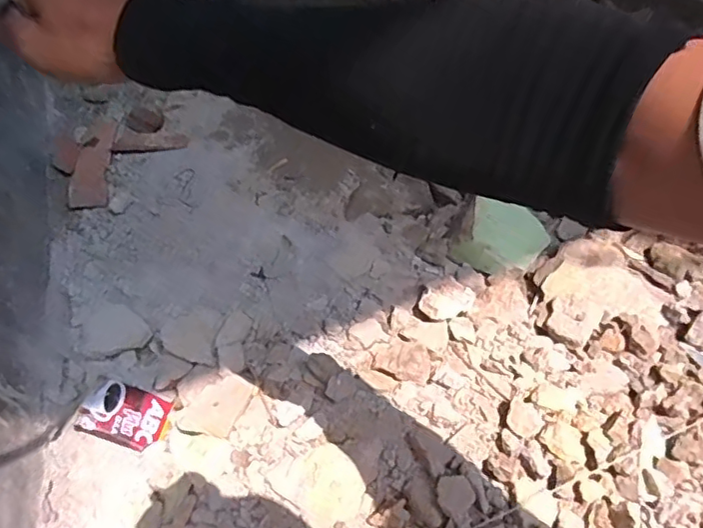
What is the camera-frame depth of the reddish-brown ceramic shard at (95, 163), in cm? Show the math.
Edges: (98, 120), (86, 208)
True size across the line of sight ≈ 15.1 cm
Size in the image = sqrt((98 - 86)^2 + (208 - 120)^2) = 89 px
Focal length ≈ 580 px
Distance from the camera = focal length * true size / size in the image = 580 * 15.1 / 89 = 98.4 cm
